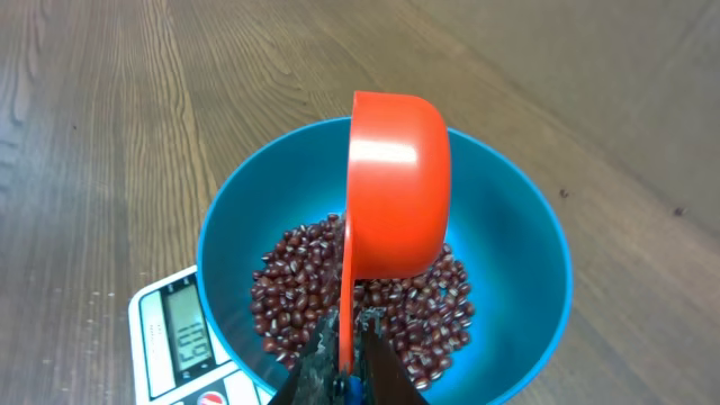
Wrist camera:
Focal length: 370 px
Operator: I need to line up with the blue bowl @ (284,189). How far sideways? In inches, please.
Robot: 1.8in to the left or so.
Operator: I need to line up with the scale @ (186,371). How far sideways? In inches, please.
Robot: 3.8in to the left or so.
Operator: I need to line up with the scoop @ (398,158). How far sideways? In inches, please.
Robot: 0.4in to the right or so.
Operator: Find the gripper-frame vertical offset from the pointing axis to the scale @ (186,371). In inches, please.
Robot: The gripper should go 4.0in down.
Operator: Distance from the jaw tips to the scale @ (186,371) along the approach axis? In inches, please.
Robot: Still 2.9in.
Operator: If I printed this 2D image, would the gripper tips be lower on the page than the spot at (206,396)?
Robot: No.
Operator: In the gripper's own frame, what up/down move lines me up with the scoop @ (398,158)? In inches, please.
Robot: The gripper should go 1.6in up.
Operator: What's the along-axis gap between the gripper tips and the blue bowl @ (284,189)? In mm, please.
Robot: Something like 133mm.
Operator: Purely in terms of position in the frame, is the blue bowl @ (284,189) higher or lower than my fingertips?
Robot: In the frame, the blue bowl @ (284,189) appears higher than the fingertips.
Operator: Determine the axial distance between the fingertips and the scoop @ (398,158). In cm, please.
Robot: The scoop @ (398,158): 2.1cm.
